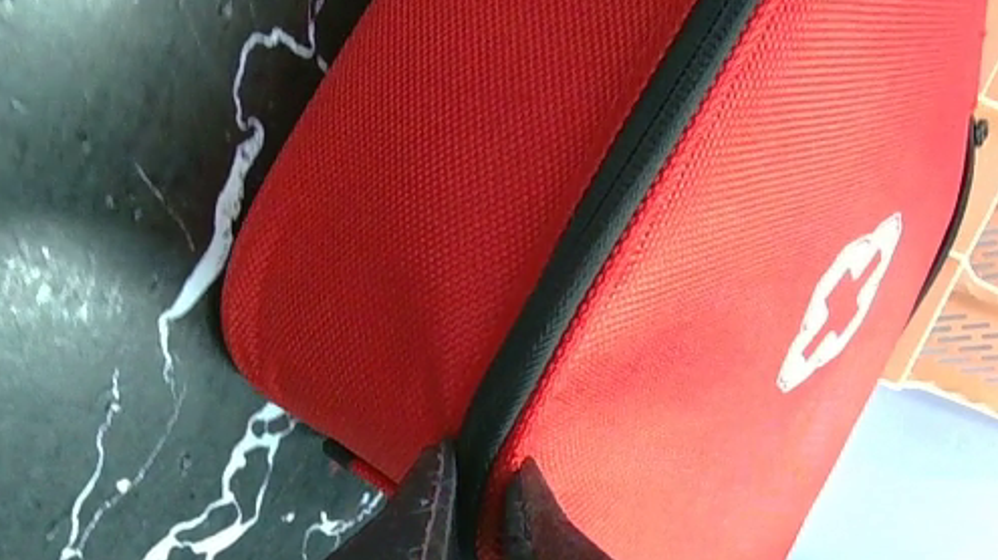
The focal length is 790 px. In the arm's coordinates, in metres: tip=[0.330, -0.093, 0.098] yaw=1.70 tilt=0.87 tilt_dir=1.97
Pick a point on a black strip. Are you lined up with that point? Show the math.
Black strip: pixel (597, 232)
Going straight down, the gripper lands at: (387, 404)
Error right in the picture ≈ 0.018 m
Error up in the picture ≈ 0.044 m
Picture right, in the arm's axes = (cos(yaw), sin(yaw)) = (cos(1.70), sin(1.70)) = (-0.129, 0.992)
Picture up, in the arm's axes = (-sin(yaw), cos(yaw)) = (-0.992, -0.129)
Move = error right * picture right + error up * picture up = 0.018 * (-0.129, 0.992) + 0.044 * (-0.992, -0.129) = (-0.046, 0.012) m
Goal = tip + move = (0.330, -0.093) + (-0.046, 0.012) = (0.284, -0.081) m
Distance to move = sqrt((-0.046)^2 + 0.012^2) = 0.048 m
Lined up (within 0.02 m)? 0.048 >= 0.02, so no
